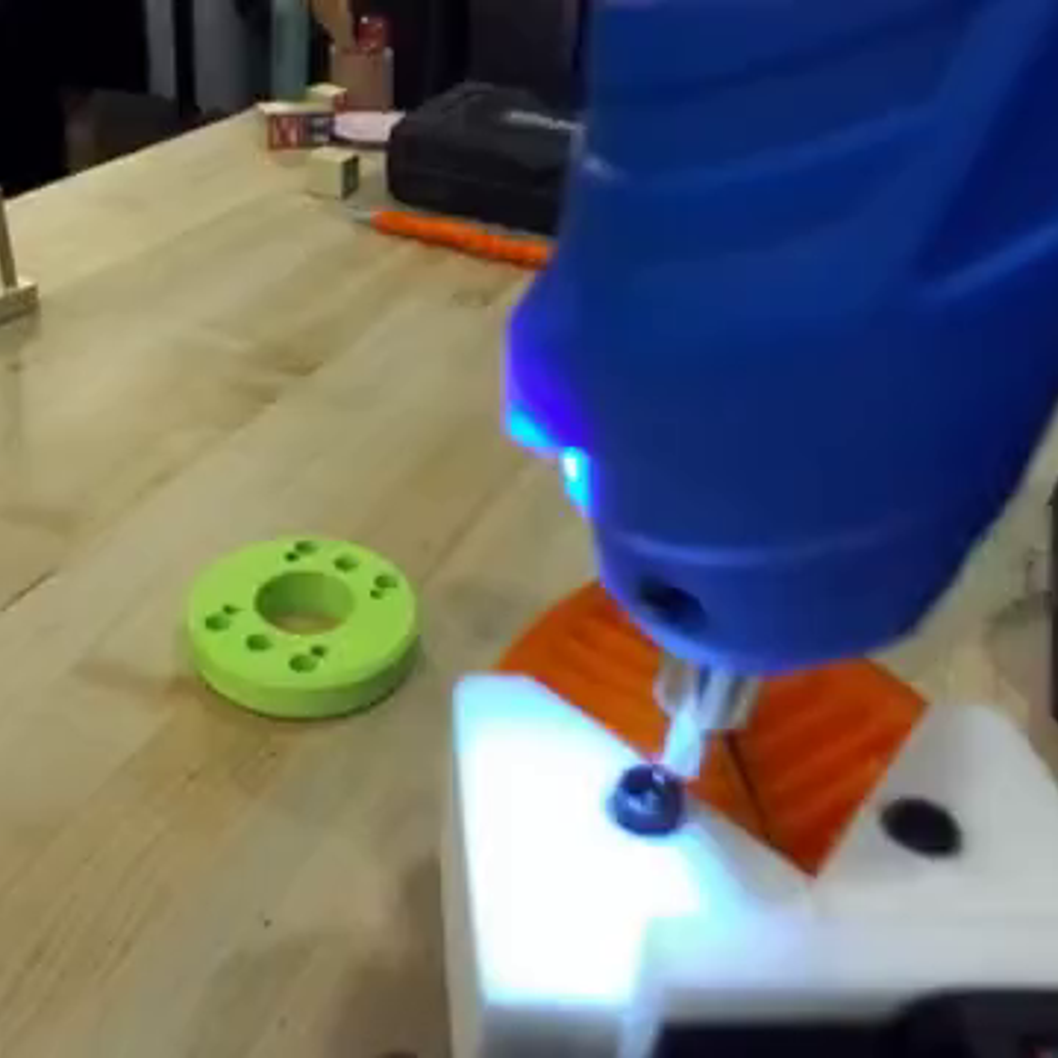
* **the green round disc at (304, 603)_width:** 8.5 centimetres
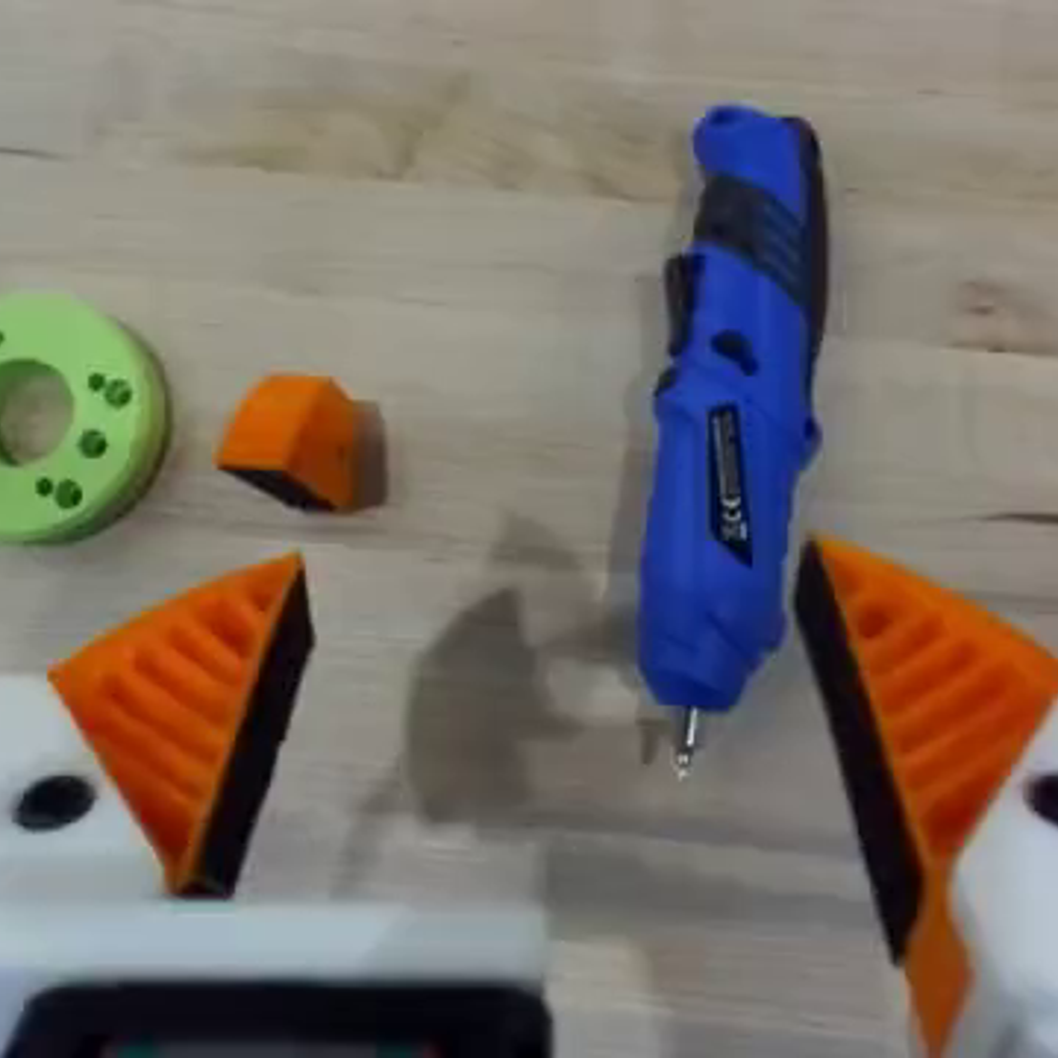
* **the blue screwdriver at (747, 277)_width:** 5.1 centimetres
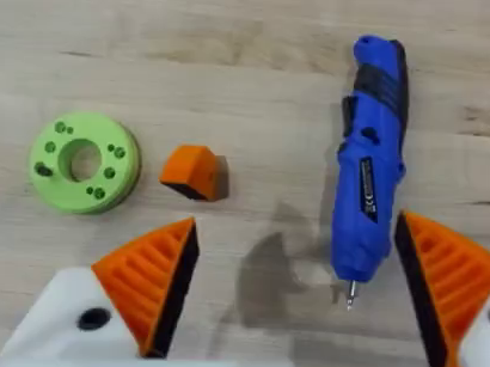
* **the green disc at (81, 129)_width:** 9.2 centimetres
